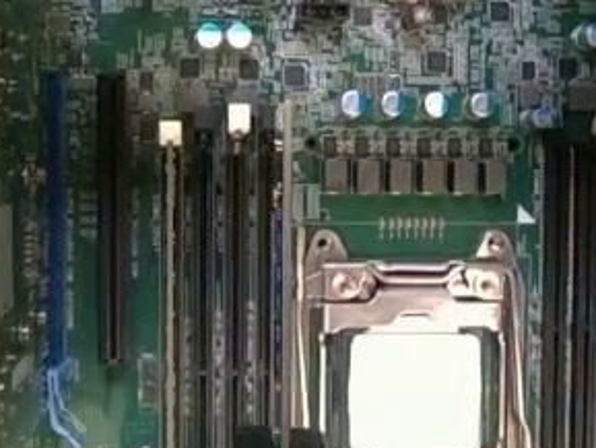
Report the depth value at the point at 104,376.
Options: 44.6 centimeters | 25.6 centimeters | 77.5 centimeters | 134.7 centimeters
25.6 centimeters

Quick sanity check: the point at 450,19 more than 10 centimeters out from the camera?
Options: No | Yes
Yes

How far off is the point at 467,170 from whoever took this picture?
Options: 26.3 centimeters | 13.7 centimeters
26.3 centimeters

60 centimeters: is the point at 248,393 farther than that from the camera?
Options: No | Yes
No

